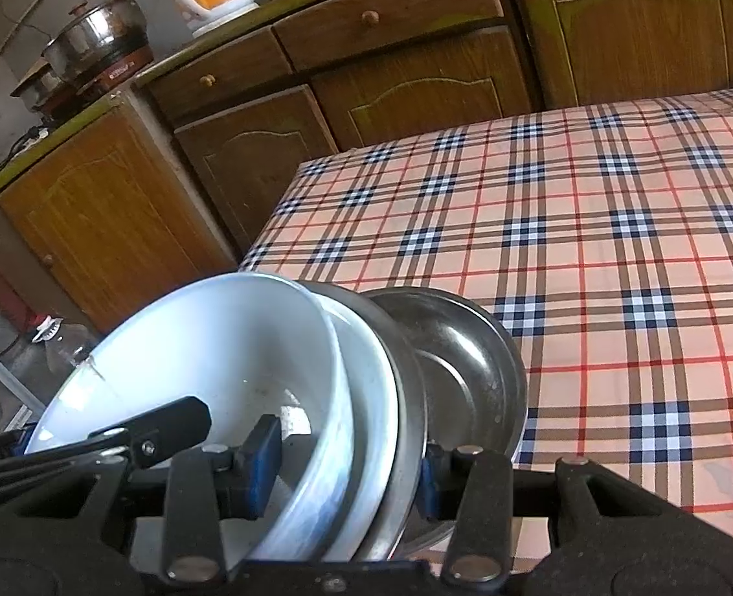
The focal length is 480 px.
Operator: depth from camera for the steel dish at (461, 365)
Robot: 32.6 cm
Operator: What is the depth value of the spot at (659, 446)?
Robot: 23.4 cm
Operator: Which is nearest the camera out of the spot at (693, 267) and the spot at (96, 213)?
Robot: The spot at (693, 267)
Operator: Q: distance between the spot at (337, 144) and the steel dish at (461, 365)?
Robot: 65.6 cm
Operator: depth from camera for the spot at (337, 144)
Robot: 87.8 cm
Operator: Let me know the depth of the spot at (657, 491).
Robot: 21.6 cm
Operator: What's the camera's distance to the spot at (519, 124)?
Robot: 56.2 cm
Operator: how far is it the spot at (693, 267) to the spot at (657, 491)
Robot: 18.4 cm
